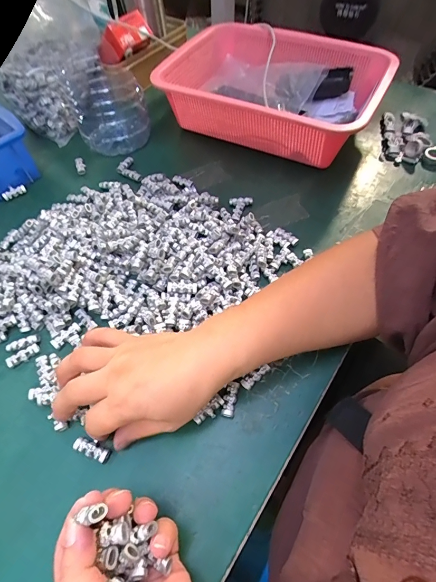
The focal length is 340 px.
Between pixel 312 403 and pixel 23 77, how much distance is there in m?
0.561

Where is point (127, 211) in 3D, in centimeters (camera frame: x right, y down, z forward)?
(-11.0, -9.7, 41.4)

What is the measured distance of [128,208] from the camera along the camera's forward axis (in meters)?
0.415

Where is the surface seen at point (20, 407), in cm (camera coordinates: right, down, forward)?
(-17.7, 10.5, 30.5)

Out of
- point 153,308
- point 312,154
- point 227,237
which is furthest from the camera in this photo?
point 312,154

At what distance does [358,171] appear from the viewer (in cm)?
46.2

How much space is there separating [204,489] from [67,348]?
179mm

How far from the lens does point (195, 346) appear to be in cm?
25.8

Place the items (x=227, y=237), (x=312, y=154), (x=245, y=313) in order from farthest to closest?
1. (x=312, y=154)
2. (x=227, y=237)
3. (x=245, y=313)

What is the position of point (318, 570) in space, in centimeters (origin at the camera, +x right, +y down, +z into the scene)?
(6.9, 19.3, 23.4)

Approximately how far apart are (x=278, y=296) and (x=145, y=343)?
4.55 inches

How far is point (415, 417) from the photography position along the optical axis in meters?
0.203

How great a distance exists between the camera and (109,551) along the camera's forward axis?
0.202m

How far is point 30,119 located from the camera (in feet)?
1.681

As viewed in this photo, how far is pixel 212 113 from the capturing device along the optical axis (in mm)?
459

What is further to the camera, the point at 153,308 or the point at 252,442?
the point at 153,308

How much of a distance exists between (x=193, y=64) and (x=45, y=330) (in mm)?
447

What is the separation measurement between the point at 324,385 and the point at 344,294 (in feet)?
0.287

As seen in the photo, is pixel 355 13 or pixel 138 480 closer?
pixel 138 480

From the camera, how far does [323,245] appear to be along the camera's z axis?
397 millimetres

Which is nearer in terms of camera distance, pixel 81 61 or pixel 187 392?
pixel 187 392

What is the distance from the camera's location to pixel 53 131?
519 millimetres

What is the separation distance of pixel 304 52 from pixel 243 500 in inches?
23.58
